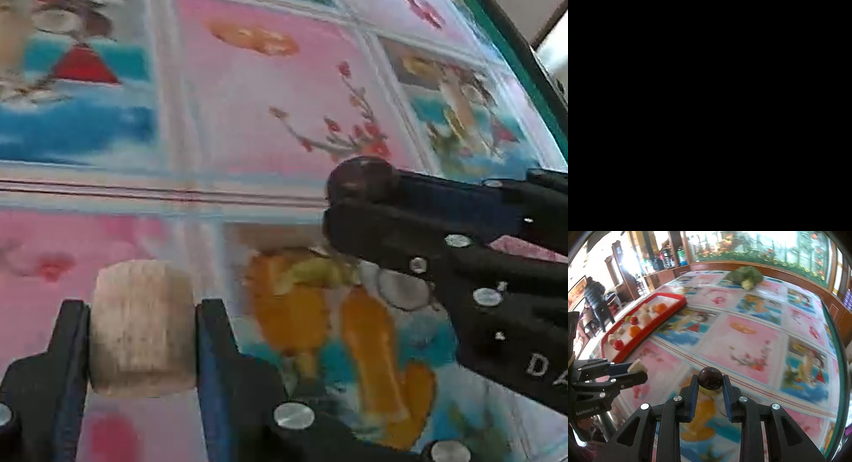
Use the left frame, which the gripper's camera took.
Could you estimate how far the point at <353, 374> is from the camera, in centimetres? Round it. 20 centimetres from the camera.
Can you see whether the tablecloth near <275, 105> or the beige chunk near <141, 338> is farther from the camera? The more distant is the tablecloth.
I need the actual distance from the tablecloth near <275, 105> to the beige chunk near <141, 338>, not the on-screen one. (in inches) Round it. ~7 inches
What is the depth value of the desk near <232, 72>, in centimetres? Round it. 25 centimetres or so.
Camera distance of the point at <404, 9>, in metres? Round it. 0.39 metres from the camera.
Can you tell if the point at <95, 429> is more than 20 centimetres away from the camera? no
